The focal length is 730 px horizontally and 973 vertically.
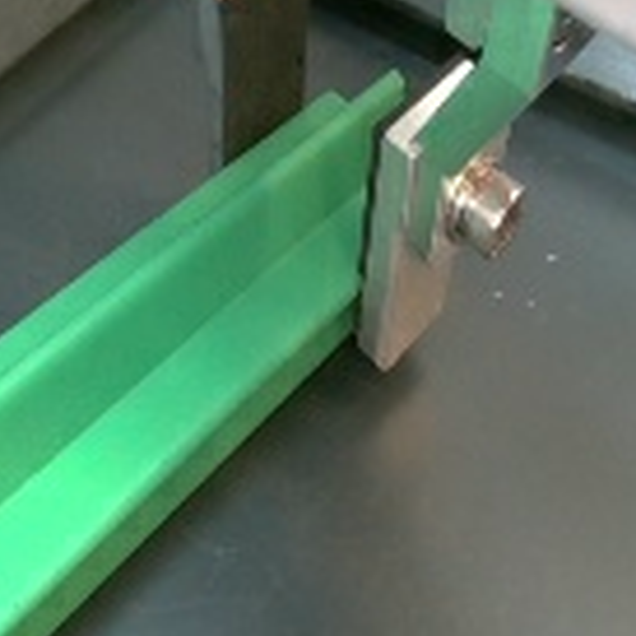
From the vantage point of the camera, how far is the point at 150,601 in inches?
4.64

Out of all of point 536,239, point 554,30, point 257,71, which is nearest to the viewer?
point 554,30

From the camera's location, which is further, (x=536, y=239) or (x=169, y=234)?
(x=536, y=239)

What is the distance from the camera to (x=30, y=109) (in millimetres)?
186

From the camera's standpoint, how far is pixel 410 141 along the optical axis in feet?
0.400

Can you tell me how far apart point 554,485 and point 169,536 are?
7.2cm

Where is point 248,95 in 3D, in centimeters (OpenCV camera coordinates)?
(-1.5, -3.5, 15.6)

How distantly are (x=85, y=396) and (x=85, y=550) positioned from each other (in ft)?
0.066

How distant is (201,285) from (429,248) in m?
0.042

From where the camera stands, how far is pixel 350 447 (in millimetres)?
139

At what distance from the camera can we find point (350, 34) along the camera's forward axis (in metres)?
0.218

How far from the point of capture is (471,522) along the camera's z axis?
0.132m

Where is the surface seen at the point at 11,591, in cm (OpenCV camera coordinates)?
(-4.7, 3.1, 10.7)

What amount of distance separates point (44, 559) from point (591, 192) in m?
0.145

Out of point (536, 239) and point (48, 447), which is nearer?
point (48, 447)

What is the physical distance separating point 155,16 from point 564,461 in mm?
148

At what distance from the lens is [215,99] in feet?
0.504

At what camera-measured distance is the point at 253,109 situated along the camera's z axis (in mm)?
158

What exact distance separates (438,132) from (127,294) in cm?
5.6

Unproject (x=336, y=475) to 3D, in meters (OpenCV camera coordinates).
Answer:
(0.003, 0.022, 0.135)

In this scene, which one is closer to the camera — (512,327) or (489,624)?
(489,624)

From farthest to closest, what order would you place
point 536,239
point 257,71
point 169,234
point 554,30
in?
point 536,239 > point 257,71 > point 169,234 > point 554,30

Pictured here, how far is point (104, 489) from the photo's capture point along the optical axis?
0.117 metres
